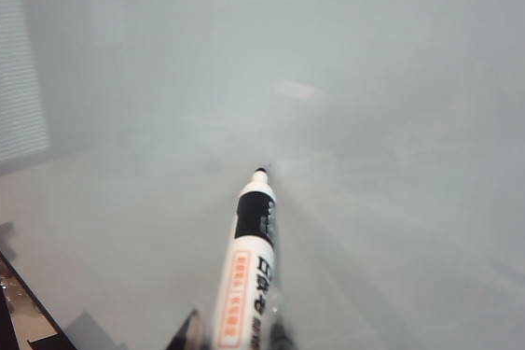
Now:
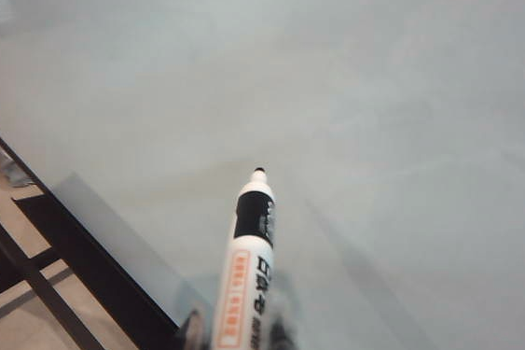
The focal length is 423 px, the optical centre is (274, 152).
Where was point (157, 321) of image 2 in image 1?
out of view
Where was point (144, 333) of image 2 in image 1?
out of view
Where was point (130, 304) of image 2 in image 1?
out of view
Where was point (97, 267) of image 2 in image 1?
out of view
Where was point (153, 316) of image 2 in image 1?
out of view
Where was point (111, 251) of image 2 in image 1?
out of view
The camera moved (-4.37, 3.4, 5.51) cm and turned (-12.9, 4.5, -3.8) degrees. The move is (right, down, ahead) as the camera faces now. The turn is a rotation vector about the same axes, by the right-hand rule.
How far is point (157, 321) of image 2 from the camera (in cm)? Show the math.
Match in image 1: out of view, so can't triangulate
Estimated depth ≈ 41.4 cm
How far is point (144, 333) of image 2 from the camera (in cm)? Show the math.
Match in image 1: out of view, so can't triangulate
Estimated depth ≈ 40.2 cm
